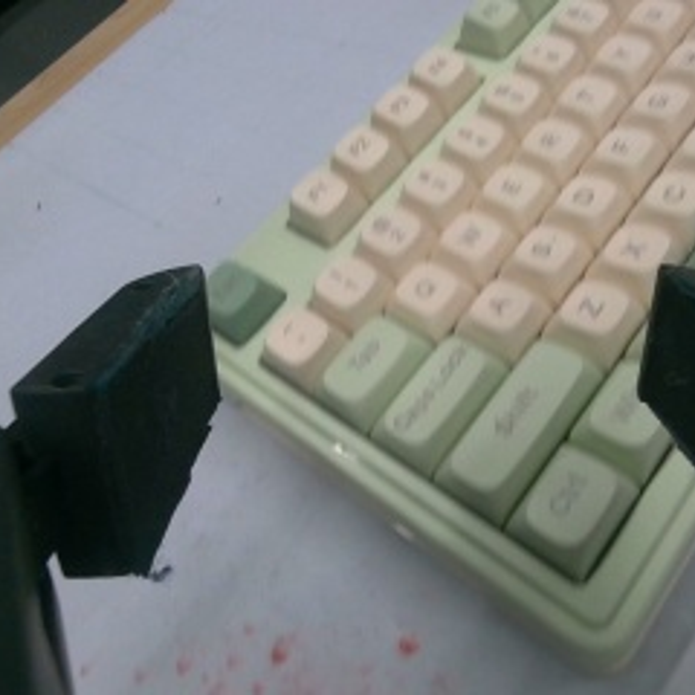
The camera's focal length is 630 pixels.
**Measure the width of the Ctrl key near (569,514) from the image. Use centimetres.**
I'd estimate 1.6 centimetres.

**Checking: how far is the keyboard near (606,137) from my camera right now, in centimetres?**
Its depth is about 16.6 centimetres.

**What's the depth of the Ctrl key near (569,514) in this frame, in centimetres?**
Roughly 12.0 centimetres from the viewpoint.

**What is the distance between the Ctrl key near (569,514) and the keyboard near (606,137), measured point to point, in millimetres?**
Just about 102 millimetres.

